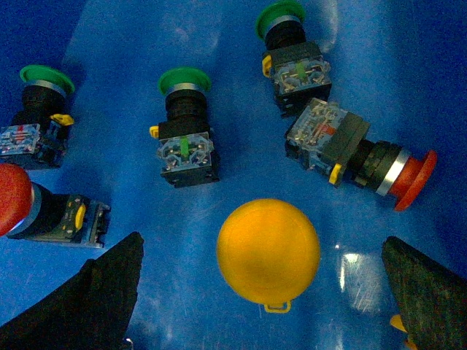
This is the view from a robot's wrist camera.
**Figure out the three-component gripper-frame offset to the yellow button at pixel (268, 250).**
right by 0.3 centimeters, then down by 0.2 centimeters, then back by 0.3 centimeters

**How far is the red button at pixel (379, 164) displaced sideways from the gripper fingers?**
right by 6.8 centimeters

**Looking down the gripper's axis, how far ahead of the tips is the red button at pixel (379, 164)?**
5.9 centimeters

